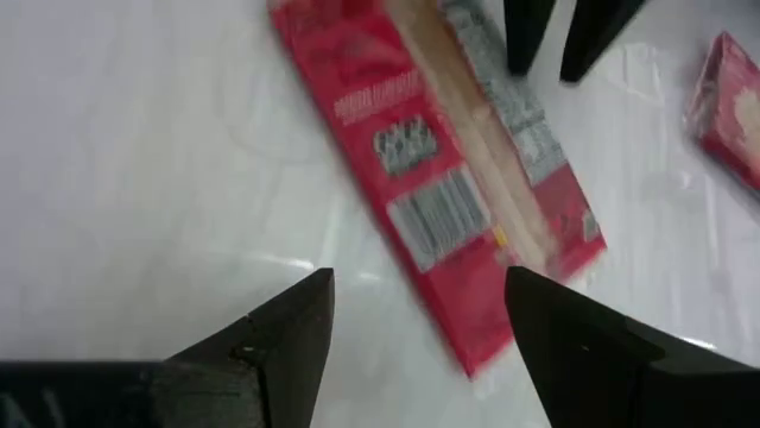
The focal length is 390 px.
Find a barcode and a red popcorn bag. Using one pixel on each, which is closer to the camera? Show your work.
Barcode: at (439, 214), depth ≈ 15.0 cm
Red popcorn bag: at (724, 108), depth ≈ 28.1 cm
Depths: 15.0 < 28.1
Closer to the camera: barcode
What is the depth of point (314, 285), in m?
0.091
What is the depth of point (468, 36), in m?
0.170
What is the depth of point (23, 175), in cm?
10.4
